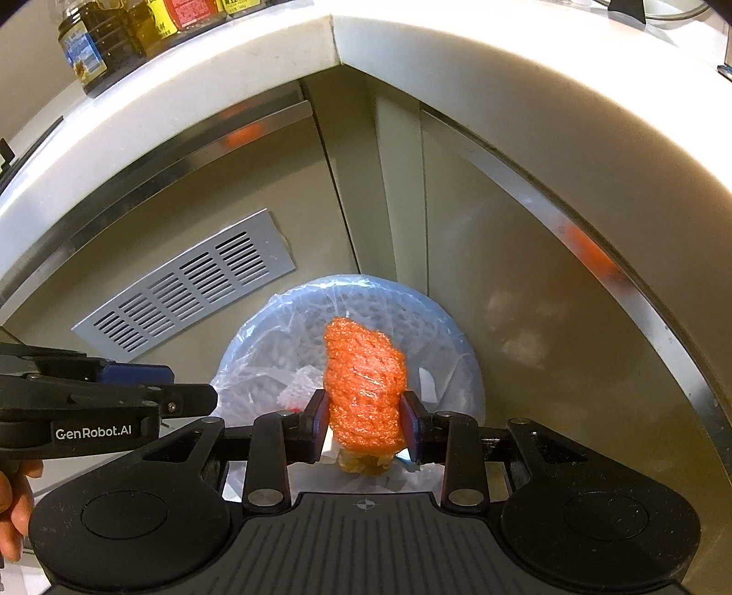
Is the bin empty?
No, it has things in it.
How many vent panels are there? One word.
One
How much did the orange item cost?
Can't tell from the photo.
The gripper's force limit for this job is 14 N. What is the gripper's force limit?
The gripper's force limit is 14 N.
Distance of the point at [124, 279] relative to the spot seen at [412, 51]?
About 271mm apart.
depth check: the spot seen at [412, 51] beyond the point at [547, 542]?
Yes
